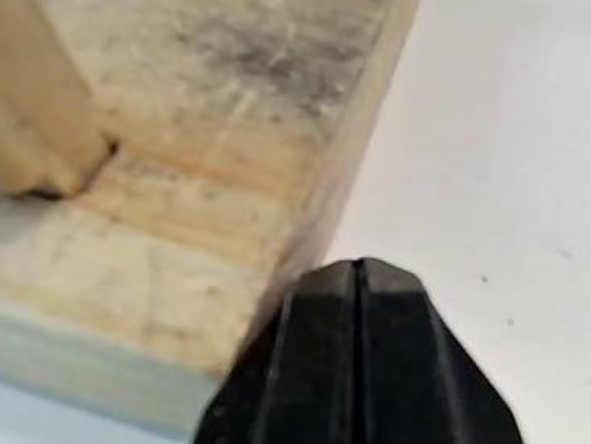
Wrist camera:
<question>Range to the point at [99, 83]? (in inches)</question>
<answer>4.1</answer>
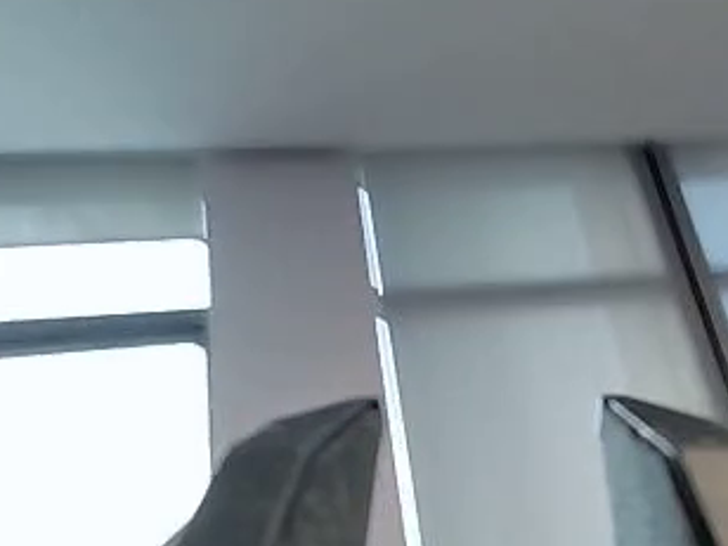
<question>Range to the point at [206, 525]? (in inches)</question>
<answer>2.6</answer>
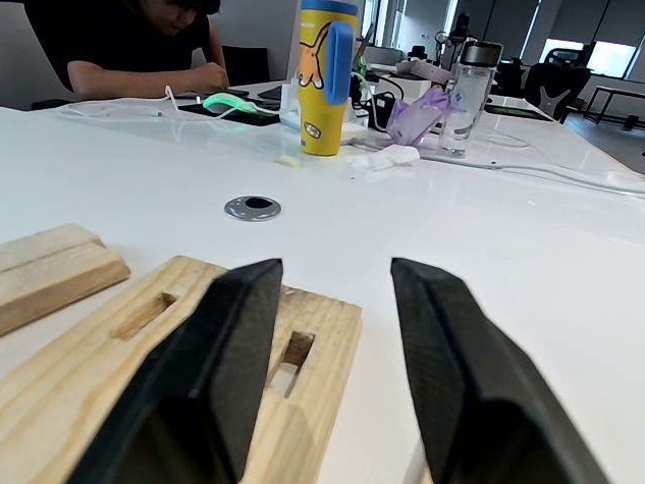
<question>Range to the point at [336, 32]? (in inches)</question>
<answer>16.4</answer>
